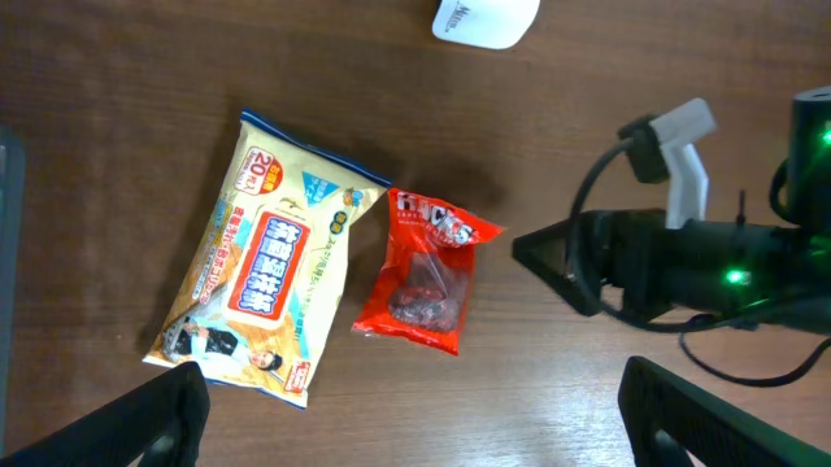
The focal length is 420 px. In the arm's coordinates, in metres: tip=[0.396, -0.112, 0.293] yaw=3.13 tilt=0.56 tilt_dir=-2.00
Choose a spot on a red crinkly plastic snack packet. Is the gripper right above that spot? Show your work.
Red crinkly plastic snack packet: at (417, 305)
Where the gripper would land: (336, 288)
Gap right in the image ≈ 0.067 m
Gap up in the image ≈ -0.013 m
Image right, in the arm's axes = (cos(yaw), sin(yaw)) = (cos(3.13), sin(3.13)) = (-1.000, 0.012)
Image up, in the arm's axes = (-sin(yaw), cos(yaw)) = (-0.012, -1.000)
Move = gap right × image right + gap up × image up = 0.067 × (-1.000, 0.012) + (-0.013) × (-0.012, -1.000) = (-0.067, 0.014) m
Goal = tip + move = (0.396, -0.112) + (-0.067, 0.014) = (0.329, -0.098) m
Distance to move = √((-0.067)² + 0.014²) = 0.068 m
Lined up (within 0.02 m)? 0.068 ≥ 0.02, so no
